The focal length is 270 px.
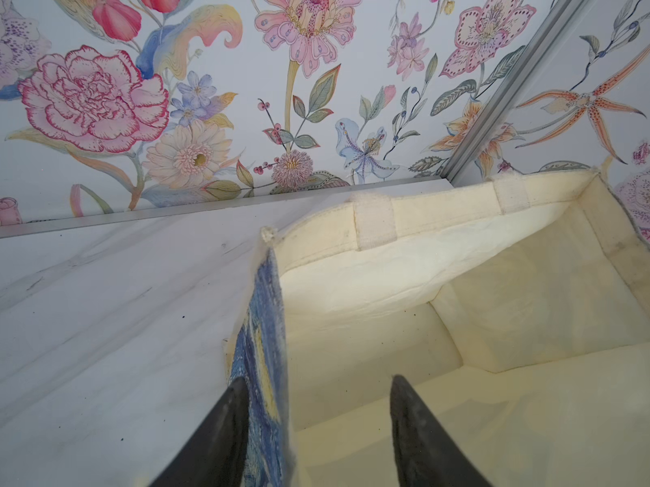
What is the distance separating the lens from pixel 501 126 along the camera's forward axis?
2.125ft

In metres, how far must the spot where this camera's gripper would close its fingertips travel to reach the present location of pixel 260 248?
0.06

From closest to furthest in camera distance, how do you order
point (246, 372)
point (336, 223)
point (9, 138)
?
point (246, 372), point (336, 223), point (9, 138)

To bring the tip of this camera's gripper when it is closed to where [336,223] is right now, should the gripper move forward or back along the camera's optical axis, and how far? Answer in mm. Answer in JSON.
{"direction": "forward", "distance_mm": 64}

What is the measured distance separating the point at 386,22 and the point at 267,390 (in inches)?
19.36

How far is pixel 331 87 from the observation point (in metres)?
0.45

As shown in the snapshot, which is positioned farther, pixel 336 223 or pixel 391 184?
pixel 391 184

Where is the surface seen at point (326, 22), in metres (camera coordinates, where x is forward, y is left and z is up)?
(0.377, -0.001, 0.289)

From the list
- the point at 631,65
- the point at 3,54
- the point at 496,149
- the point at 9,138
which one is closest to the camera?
the point at 3,54

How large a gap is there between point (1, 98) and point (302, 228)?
402mm

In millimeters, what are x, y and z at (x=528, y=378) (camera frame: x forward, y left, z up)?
(314, -228, -142)

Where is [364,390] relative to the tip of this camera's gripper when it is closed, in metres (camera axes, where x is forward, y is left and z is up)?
(0.271, -0.053, -0.133)

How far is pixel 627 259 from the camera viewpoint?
0.776 feet

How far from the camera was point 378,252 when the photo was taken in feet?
0.59

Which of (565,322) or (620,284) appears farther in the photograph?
(565,322)

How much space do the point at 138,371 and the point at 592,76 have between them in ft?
2.78

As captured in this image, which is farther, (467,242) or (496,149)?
(496,149)

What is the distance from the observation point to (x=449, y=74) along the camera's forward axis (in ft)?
1.76

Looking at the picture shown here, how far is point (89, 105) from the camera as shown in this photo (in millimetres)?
331

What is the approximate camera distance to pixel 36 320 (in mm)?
323

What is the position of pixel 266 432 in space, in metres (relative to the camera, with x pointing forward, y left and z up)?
(0.097, 0.021, -0.062)

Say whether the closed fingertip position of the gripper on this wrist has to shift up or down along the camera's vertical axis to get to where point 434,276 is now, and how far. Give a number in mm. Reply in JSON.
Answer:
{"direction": "up", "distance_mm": 21}

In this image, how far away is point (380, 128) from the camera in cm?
57.0

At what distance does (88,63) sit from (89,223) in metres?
0.22

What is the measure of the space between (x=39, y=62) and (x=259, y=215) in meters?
0.31

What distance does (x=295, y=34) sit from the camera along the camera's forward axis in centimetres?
37.1

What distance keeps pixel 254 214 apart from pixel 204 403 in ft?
0.92
